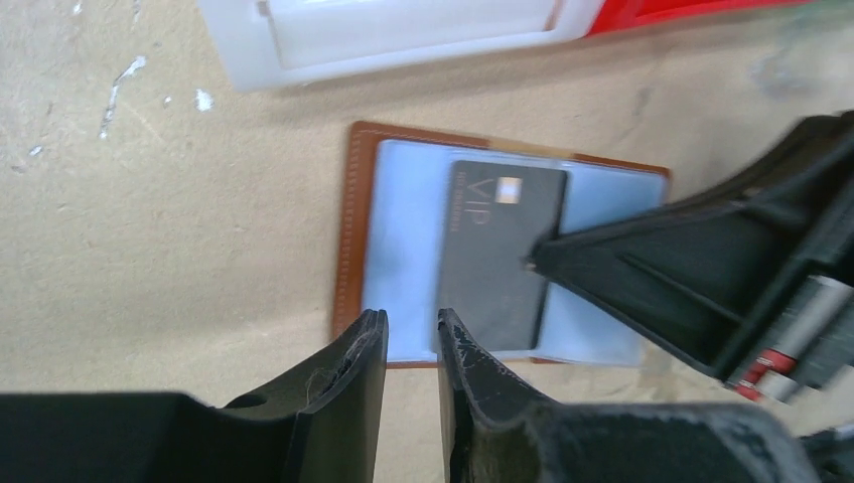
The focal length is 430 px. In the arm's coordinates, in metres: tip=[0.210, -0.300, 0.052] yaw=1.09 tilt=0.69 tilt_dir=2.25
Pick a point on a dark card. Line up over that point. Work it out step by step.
Dark card: at (506, 200)
Where the gripper would land: (386, 285)
Error right in the image ≈ 0.053 m
Error up in the image ≈ 0.034 m
Image right, in the arm's axes = (cos(yaw), sin(yaw)) = (cos(1.09), sin(1.09)) = (0.462, 0.887)
Image up, in the arm's axes = (-sin(yaw), cos(yaw)) = (-0.887, 0.462)
Move = error right * image right + error up * image up = 0.053 * (0.462, 0.887) + 0.034 * (-0.887, 0.462) = (-0.006, 0.063) m
Target = tip + move = (0.210, -0.300) + (-0.006, 0.063) = (0.204, -0.237) m
Distance to move = sqrt((-0.006)^2 + 0.063^2) = 0.063 m
Lined up to begin with (within 0.02 m)? 0.063 >= 0.02, so no
